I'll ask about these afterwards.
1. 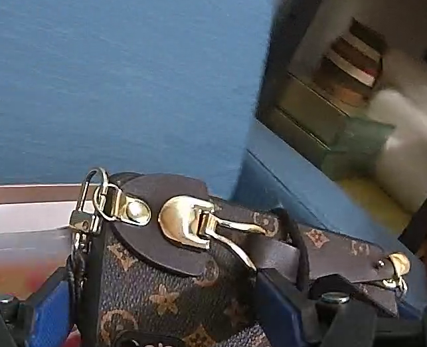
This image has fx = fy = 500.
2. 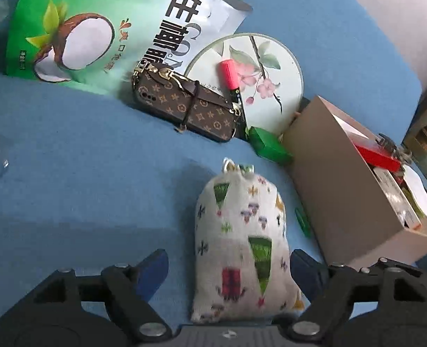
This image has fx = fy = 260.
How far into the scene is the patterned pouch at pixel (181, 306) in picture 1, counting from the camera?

5.4 inches.

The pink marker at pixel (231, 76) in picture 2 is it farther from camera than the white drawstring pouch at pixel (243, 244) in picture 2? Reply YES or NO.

YES.

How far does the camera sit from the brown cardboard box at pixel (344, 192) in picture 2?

12.0 inches.

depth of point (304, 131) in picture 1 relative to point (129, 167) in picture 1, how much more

8.0 inches.

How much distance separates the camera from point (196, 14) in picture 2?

11.2 inches.

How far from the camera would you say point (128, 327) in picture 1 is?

5.1 inches.

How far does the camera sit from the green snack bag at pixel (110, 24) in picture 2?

9.9 inches.

